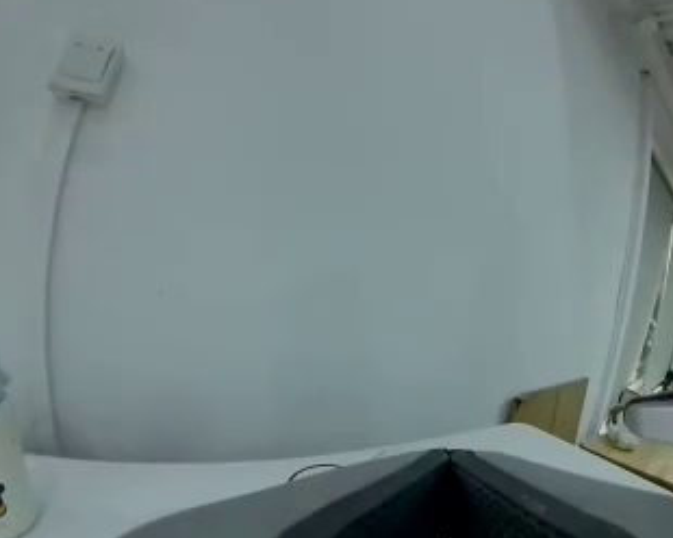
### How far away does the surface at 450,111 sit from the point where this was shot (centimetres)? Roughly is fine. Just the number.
66

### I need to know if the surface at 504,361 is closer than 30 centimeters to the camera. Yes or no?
no

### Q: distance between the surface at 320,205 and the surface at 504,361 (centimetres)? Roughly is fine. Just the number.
68

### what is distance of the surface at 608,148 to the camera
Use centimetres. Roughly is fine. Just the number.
102

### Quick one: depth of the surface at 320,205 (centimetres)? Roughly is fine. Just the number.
58

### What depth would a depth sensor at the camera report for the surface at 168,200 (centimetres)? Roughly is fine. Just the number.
49

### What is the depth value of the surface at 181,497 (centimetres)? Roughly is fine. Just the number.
35

